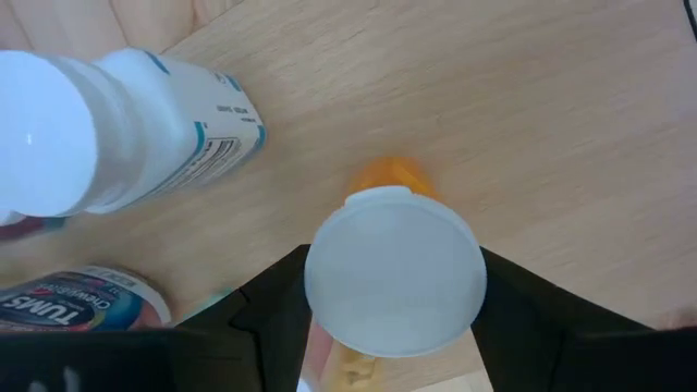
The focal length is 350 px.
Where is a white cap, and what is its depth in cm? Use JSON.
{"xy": [395, 270], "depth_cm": 8.3}
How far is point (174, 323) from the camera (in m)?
0.19
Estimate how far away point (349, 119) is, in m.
0.15
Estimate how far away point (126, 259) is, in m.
0.18
